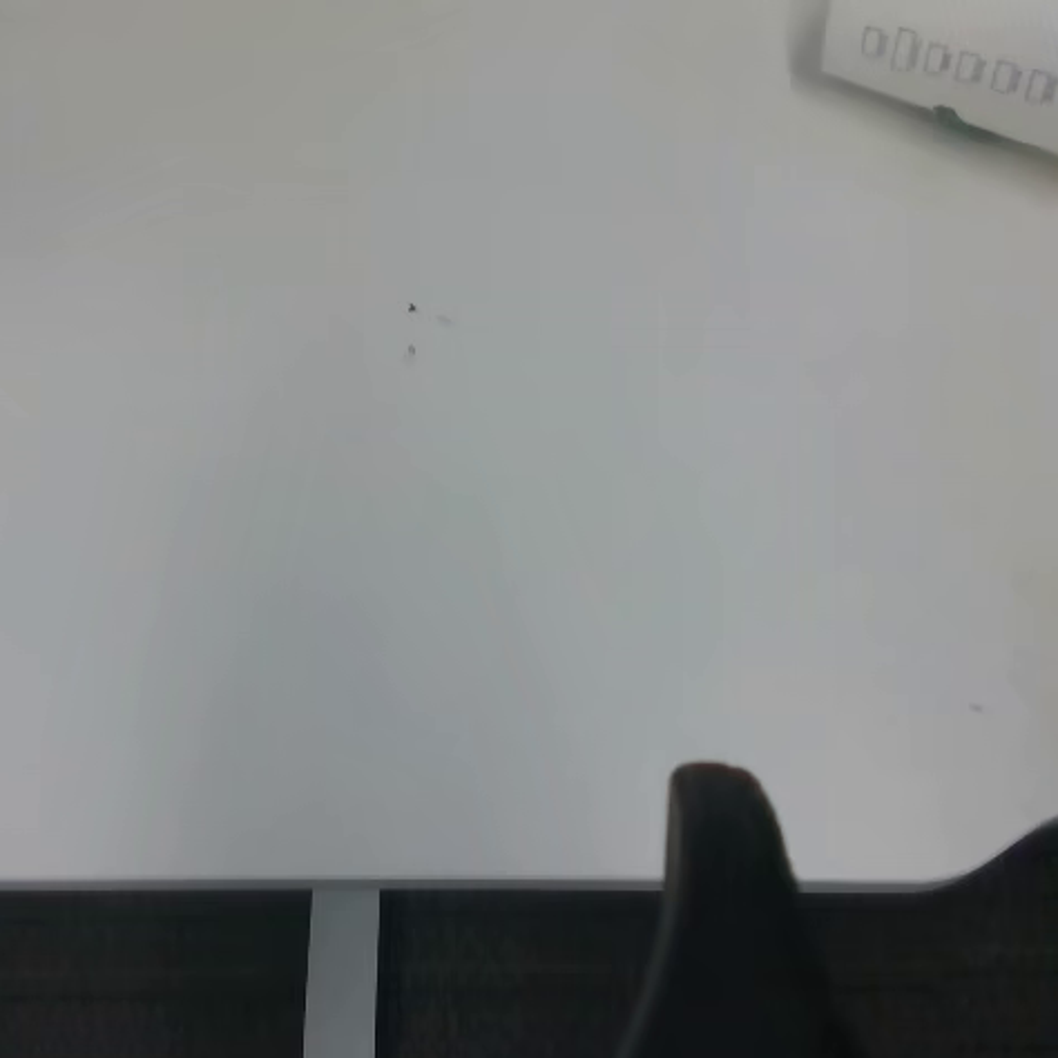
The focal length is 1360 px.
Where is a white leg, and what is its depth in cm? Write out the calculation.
Location: (342, 972)
Edges: (308, 979), (375, 982)
Size in pixels = √((375 - 308)² + (982 - 979)²) = 67 px
Actual size ≈ 6.3 cm
Distance = focal length × actual size / size in pixels = 1360 × 6.3 / 67 = 127.9 cm
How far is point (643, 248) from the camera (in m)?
0.581
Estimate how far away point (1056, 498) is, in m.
0.527
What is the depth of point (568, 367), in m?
0.557
